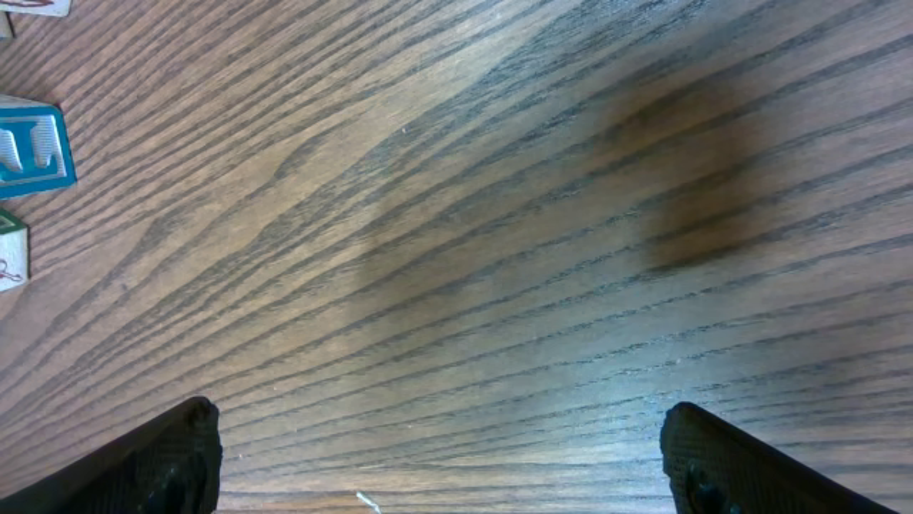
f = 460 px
Query: Compute the displacement from the fingertips to the blue-marked cube seen at (36,159) in the end-effector frame.
Result: 0.147 metres left, 0.035 metres up and 0.088 metres forward in the gripper frame.
